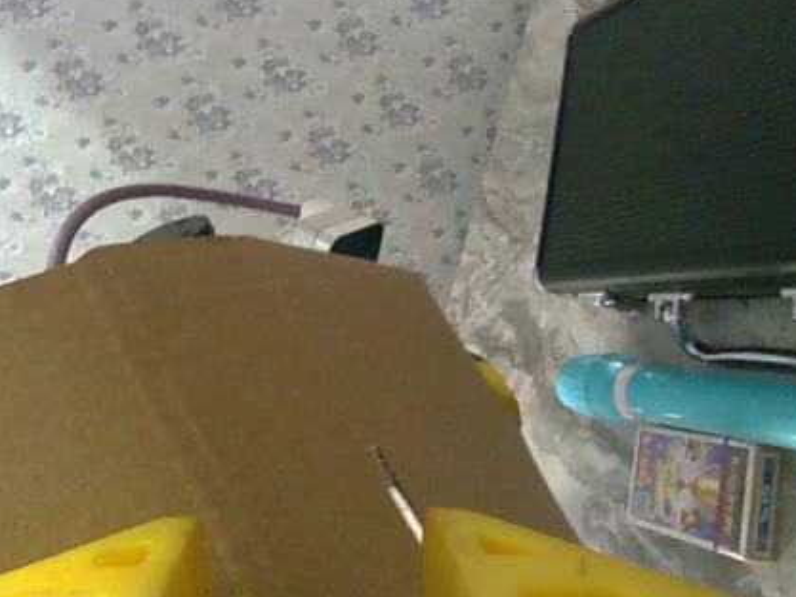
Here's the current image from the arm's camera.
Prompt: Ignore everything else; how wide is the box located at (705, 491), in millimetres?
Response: Maybe 59 mm.

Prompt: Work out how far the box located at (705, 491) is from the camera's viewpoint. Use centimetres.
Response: Approximately 40.6 cm.

